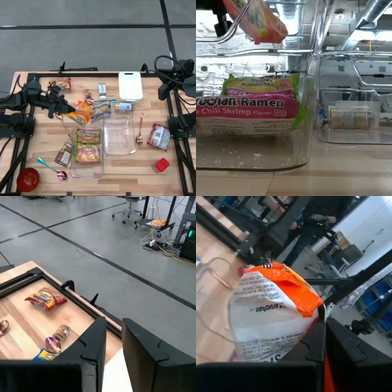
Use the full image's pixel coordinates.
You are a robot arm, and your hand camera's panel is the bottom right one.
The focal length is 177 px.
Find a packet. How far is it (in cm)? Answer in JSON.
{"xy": [274, 313], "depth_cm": 11.0}
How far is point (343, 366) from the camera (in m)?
0.07
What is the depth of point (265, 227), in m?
0.61
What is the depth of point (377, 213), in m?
4.10
